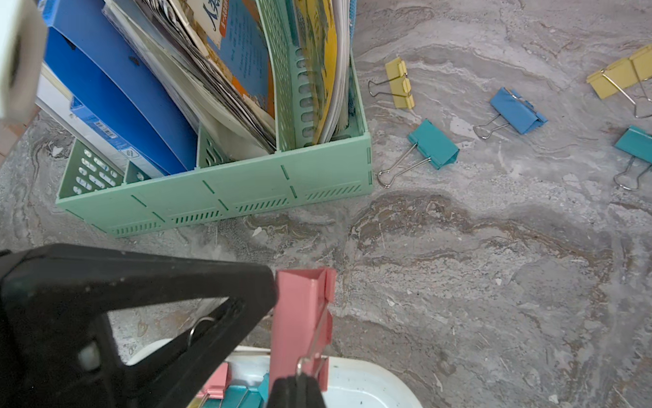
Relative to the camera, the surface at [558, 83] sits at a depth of 38.9 centimeters.
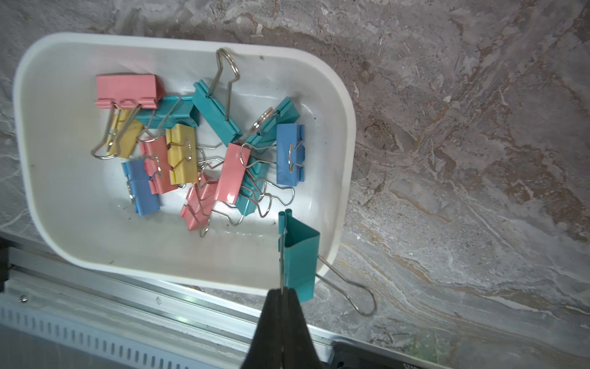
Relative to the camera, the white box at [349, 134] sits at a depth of 13.3 centimeters.
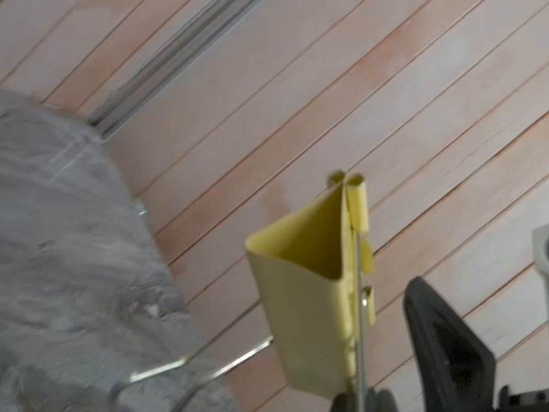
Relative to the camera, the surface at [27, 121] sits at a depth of 63.1 centimeters.
